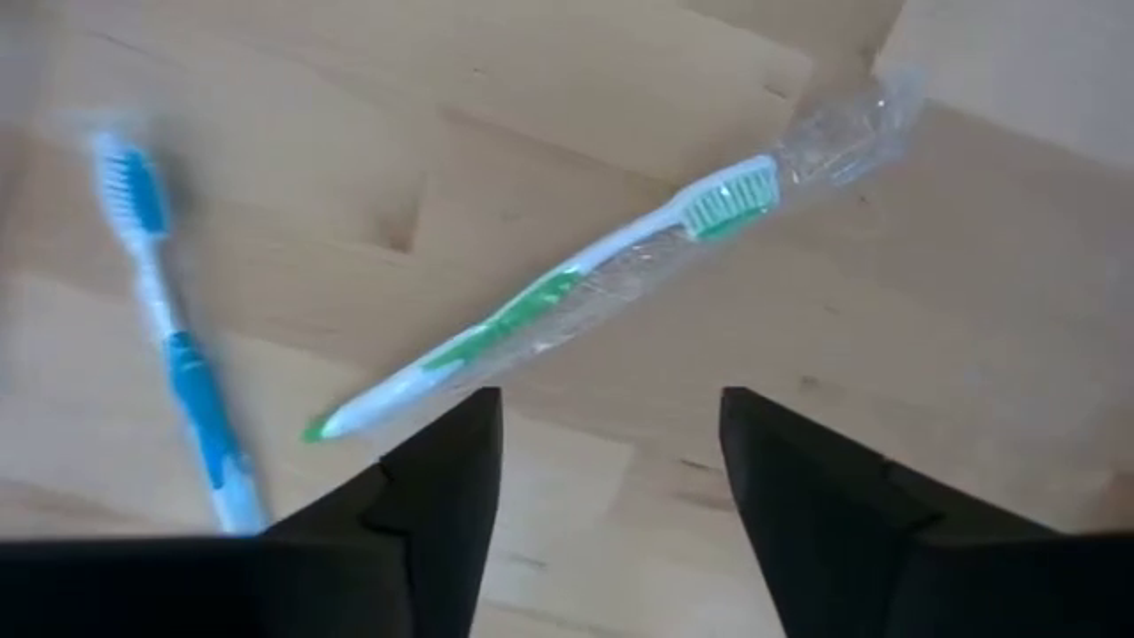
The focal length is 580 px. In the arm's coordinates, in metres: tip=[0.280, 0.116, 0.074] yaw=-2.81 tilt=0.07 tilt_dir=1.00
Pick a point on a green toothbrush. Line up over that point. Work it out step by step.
Green toothbrush: at (567, 302)
Going straight down, the gripper lands at: (610, 271)
Offset right in the picture ≈ -0.013 m
Offset up in the picture ≈ -0.011 m
Picture right, in the arm's axes = (cos(yaw), sin(yaw)) = (cos(-2.81), sin(-2.81)) = (-0.946, -0.326)
Picture up, in the arm's axes = (-sin(yaw), cos(yaw)) = (0.326, -0.946)
Move = offset right × picture right + offset up × picture up = -0.013 × (-0.946, -0.326) + (-0.011) × (0.326, -0.946) = (0.009, 0.015) m
Goal = tip + move = (0.280, 0.116) + (0.009, 0.015) = (0.289, 0.131) m
Length of the move = √(0.009² + 0.015²) = 0.017 m
Lined up before the move (within 0.02 m)? 0.017 < 0.02, so yes
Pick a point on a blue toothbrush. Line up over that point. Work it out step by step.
Blue toothbrush: at (179, 337)
Going straight down, the gripper lands at: (610, 271)
Offset right in the picture ≈ -0.145 m
Offset up in the picture ≈ -0.024 m
Picture right, in the arm's axes = (cos(yaw), sin(yaw)) = (cos(-2.81), sin(-2.81)) = (-0.946, -0.326)
Picture up, in the arm's axes = (-sin(yaw), cos(yaw)) = (0.326, -0.946)
Move = offset right × picture right + offset up × picture up = -0.145 × (-0.946, -0.326) + (-0.024) × (0.326, -0.946) = (0.129, 0.070) m
Goal = tip + move = (0.280, 0.116) + (0.129, 0.070) = (0.409, 0.186) m
Length of the move = √(0.129² + 0.070²) = 0.147 m
Lined up before the move (within 0.02 m)? 0.147 ≥ 0.02, so no
